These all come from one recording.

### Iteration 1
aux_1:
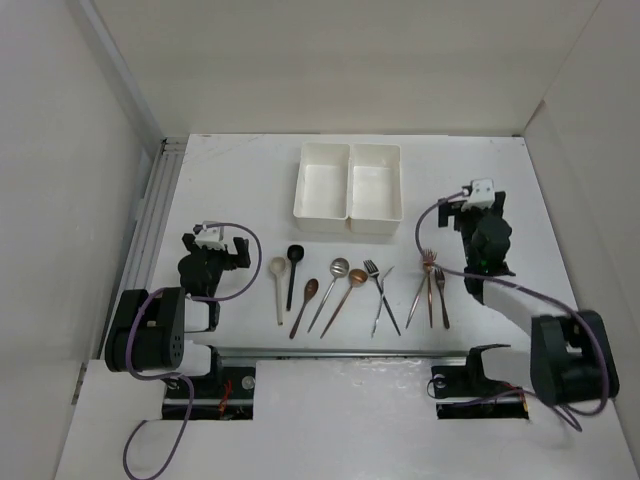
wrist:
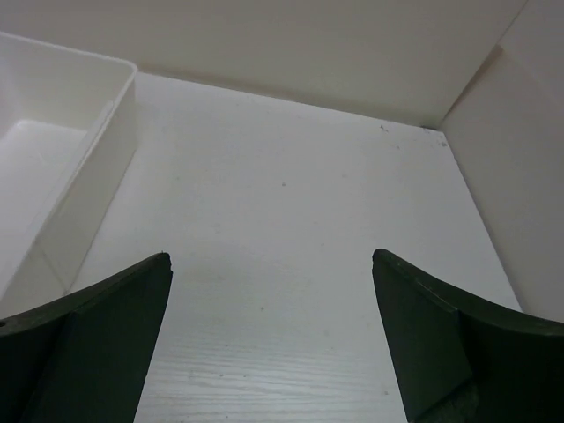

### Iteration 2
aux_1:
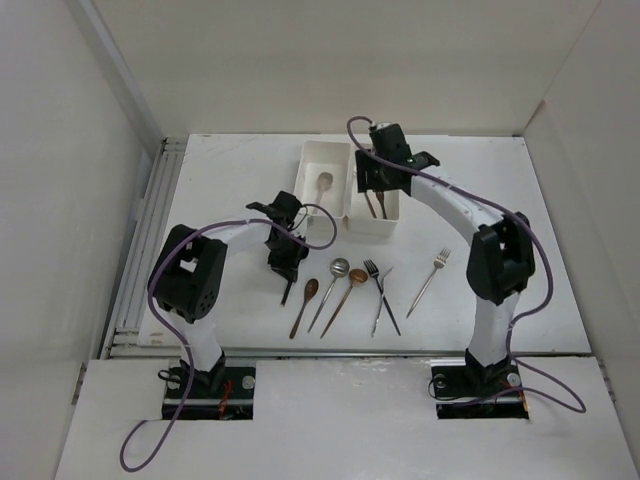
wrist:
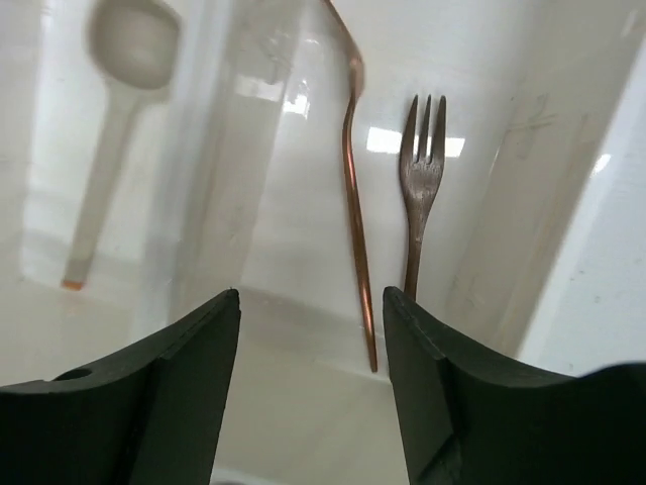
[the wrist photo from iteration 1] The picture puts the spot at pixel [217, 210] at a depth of 14.1 inches.
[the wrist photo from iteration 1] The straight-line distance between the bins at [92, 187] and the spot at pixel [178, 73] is 11.0 inches.
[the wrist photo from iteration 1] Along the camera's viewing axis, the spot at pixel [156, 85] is 17.9 inches out.
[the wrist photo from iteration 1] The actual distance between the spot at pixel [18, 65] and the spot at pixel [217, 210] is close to 9.4 inches.
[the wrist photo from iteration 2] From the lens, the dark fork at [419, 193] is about 8.5 inches away.
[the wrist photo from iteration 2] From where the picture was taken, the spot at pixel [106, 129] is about 9.0 inches away.
